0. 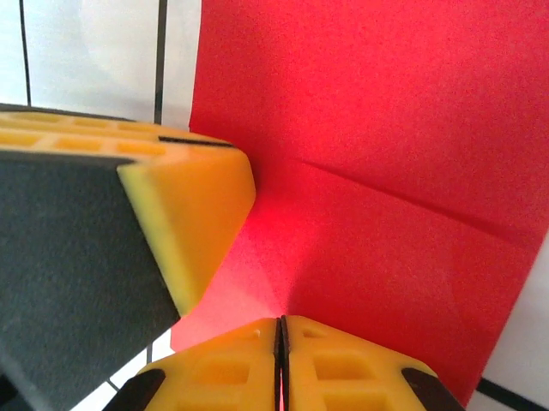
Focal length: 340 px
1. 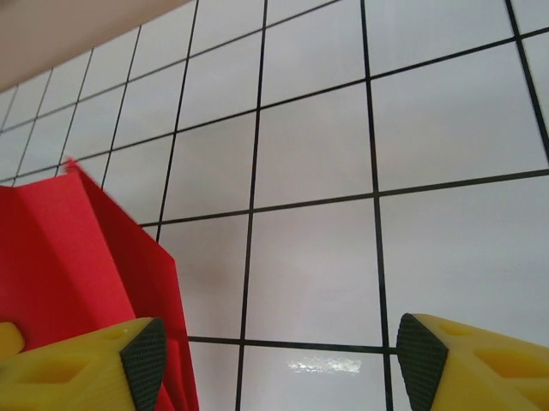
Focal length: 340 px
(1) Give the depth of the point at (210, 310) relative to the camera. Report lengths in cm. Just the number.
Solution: 26.3
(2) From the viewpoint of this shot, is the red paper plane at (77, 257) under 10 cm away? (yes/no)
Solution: No.
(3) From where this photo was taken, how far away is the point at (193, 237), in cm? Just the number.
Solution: 29.6
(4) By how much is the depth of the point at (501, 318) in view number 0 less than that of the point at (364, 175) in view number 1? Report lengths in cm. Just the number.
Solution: 17.4
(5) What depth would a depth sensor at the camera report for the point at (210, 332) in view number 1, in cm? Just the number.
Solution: 25.7
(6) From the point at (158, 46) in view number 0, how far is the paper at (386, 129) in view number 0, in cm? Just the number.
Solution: 8.0
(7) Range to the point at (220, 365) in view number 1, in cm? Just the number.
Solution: 24.4
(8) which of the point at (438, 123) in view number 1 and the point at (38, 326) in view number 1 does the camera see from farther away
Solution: point at (438, 123) in view number 1
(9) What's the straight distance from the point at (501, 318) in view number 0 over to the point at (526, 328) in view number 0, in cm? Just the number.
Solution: 0.4
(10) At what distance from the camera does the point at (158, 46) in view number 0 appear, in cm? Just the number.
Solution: 11.0
